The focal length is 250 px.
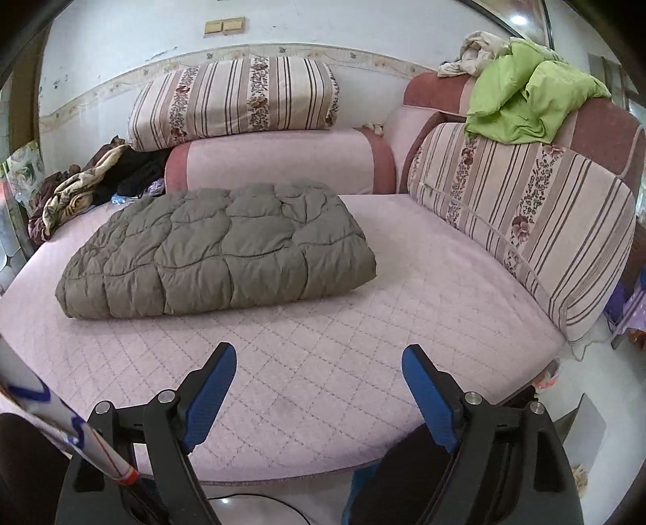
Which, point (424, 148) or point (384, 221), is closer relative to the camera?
point (384, 221)

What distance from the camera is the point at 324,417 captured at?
0.234 meters

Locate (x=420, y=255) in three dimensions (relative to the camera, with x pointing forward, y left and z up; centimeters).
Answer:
(49.9, -21.6, 5.0)

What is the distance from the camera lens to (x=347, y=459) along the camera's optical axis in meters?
0.215

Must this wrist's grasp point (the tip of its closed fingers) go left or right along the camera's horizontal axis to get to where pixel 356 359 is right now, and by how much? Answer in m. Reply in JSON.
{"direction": "right", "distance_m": 0.045}

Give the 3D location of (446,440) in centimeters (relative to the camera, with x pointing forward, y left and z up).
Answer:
(6.1, -4.2, -5.4)

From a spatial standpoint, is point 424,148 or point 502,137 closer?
point 502,137

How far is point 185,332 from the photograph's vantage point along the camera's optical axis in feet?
0.977

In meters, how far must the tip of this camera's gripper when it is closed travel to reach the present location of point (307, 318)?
0.214

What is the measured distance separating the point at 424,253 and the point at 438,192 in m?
0.324

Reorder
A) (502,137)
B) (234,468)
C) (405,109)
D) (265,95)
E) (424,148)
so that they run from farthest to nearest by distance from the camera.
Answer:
(405,109) → (424,148) → (265,95) → (502,137) → (234,468)

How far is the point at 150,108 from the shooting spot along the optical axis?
56.1 centimetres

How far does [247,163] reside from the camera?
0.703 metres

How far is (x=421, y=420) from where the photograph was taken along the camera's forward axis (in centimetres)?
23.9

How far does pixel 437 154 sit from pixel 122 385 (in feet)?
3.133

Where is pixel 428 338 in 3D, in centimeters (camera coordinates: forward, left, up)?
(31.5, -15.2, -8.3)

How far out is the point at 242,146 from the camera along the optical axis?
697 millimetres

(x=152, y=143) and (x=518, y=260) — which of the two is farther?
(x=152, y=143)

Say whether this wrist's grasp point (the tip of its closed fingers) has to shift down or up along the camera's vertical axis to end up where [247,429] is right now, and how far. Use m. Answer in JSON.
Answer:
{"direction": "down", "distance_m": 0.118}

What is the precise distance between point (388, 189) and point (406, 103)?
492mm

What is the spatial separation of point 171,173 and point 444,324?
0.877 m

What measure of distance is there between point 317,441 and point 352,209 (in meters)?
0.599

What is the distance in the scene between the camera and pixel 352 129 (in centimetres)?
85.4

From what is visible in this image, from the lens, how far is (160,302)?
28.2 cm

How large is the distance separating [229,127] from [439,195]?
72.7 centimetres

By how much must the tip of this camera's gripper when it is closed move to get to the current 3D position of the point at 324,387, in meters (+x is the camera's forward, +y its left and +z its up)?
(0.129, -0.004, -0.086)

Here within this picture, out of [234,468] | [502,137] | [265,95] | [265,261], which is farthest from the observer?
[265,95]
